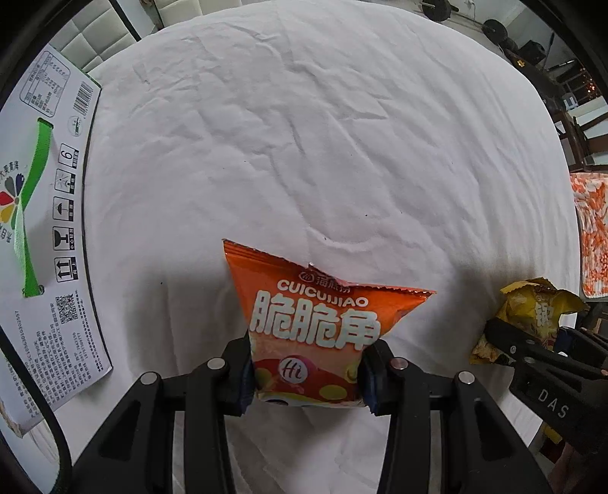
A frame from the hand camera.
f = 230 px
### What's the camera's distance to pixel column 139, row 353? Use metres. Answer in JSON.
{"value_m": 0.111}

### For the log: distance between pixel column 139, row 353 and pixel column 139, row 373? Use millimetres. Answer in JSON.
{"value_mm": 15}

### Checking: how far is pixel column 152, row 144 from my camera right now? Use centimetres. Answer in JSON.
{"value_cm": 10.9}

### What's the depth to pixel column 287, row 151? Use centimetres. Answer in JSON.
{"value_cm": 11.3}

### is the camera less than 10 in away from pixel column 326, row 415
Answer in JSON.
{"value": true}

